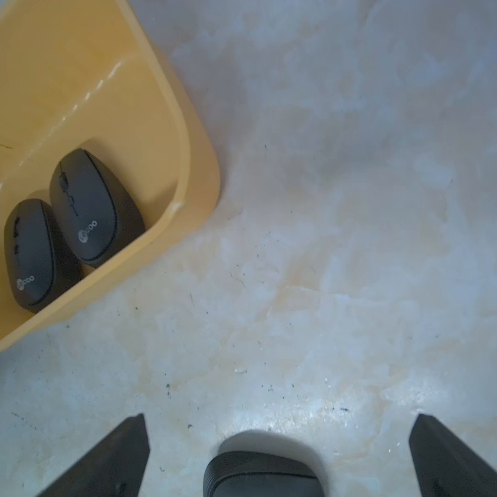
**If this image were rotated 180 degrees, which side of the matte black mouse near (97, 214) would the gripper be on, right or left?**
left

**Say someone nudges the matte black mouse straight away from the middle of the picture. Would it slide left or right?**
left

